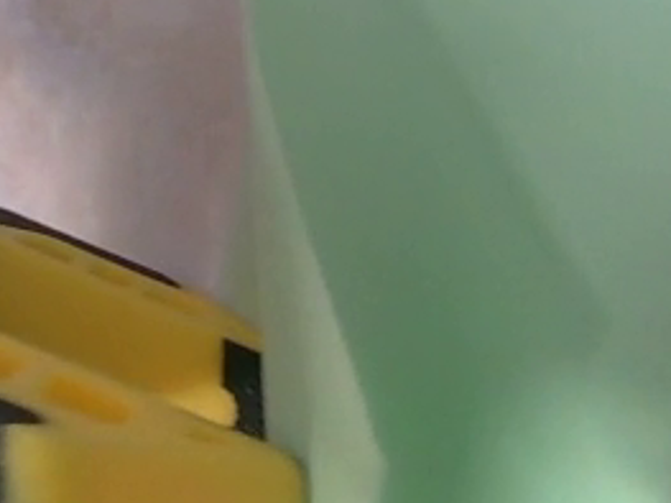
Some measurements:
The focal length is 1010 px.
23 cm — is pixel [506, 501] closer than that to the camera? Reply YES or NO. YES.
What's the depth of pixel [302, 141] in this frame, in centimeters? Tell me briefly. The estimated depth of pixel [302, 141] from the camera is 16.5 cm.
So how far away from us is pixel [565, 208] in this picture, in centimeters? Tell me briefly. Pixel [565, 208] sits 12.3 cm from the camera.
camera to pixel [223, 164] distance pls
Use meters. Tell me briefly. Seen from the camera, pixel [223, 164] lies at a depth of 0.183 m.
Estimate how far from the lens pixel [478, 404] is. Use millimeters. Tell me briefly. The estimated depth of pixel [478, 404] from the camera is 134 mm.
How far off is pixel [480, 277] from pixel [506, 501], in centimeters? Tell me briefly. The direct distance between pixel [506, 501] and pixel [480, 277] works out to 2.9 cm.
